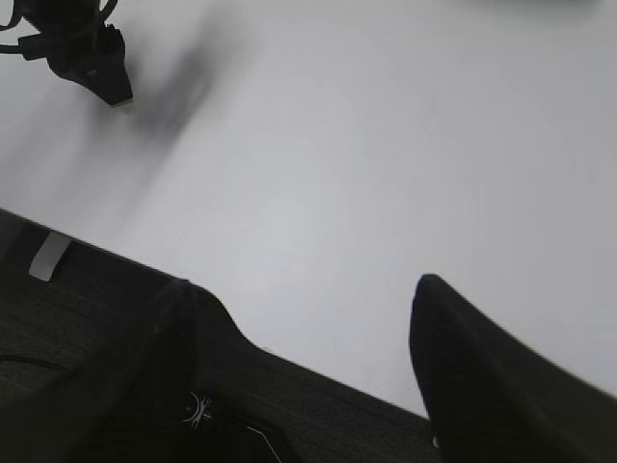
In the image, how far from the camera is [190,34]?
0.444 metres

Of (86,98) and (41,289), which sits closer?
(86,98)

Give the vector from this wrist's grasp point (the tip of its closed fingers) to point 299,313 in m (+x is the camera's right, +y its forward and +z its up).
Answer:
(-0.007, 0.211, -0.045)

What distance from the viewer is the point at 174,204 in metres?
0.374

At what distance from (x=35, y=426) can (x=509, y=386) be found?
0.067m

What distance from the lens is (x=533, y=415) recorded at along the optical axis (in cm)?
6.5

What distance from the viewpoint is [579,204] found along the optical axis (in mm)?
351

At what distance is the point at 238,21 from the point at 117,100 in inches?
5.40

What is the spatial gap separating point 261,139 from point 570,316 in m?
0.262

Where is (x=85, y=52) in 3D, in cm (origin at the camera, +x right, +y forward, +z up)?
(-15.8, 33.5, 11.3)

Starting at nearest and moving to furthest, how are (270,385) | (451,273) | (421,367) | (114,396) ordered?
(114,396), (421,367), (451,273), (270,385)

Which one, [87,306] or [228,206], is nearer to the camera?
[228,206]

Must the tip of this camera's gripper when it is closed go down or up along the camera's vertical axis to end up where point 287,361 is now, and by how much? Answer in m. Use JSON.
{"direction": "down", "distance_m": 0.075}

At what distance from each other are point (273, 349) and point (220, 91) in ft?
0.744

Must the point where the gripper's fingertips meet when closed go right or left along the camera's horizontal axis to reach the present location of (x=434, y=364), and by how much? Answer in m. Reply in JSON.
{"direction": "right", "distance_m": 0.028}

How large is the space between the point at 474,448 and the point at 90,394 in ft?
0.210

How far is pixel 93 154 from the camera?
1.305 ft

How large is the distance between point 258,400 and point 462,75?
80.5 centimetres

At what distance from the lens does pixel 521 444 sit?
0.066 m

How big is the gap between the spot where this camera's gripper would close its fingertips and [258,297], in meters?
0.224

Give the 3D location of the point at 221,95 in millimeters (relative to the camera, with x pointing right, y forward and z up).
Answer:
(-78, 414, 103)

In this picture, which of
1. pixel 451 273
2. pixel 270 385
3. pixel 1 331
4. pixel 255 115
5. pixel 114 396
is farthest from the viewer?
pixel 1 331

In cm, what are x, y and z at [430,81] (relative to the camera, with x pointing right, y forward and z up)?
(10.2, 40.6, 11.3)

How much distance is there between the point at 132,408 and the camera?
0.079 metres

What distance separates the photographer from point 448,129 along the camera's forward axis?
1.264ft

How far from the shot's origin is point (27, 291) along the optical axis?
3.658ft

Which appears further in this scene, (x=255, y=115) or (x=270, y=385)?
(x=270, y=385)
